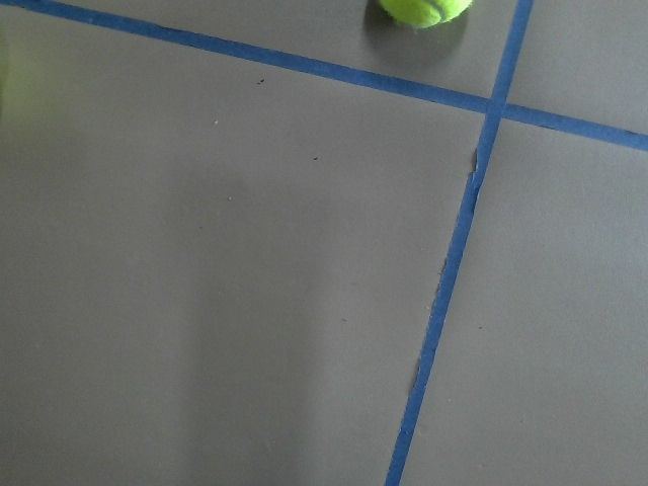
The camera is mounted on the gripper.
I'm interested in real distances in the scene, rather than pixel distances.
How much distance lies between point (64, 388) and point (611, 215), point to point?
Answer:
413 mm
Could you tell me how far apart point (13, 57) and point (93, 465) really are?
Answer:
310 mm
How far is point (352, 225) away from point (309, 337)?
Answer:
87 mm
